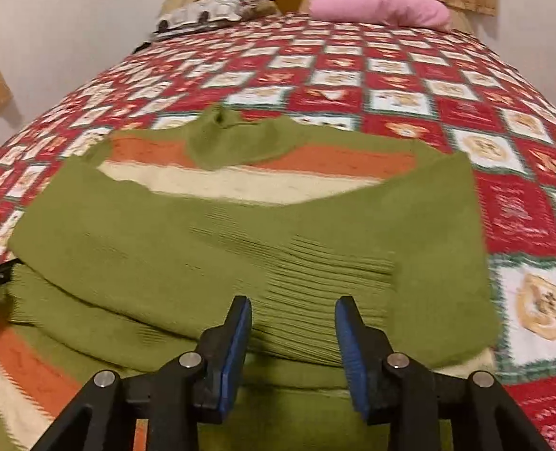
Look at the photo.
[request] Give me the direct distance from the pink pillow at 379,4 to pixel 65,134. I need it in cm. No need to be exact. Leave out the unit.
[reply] 105
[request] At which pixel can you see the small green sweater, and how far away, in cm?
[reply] 174,244, 18 cm
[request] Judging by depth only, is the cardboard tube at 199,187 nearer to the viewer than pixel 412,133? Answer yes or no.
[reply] Not visible
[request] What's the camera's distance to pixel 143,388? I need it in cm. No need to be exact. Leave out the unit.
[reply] 7
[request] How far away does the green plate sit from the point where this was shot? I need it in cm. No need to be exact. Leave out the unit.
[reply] No green plate in this image
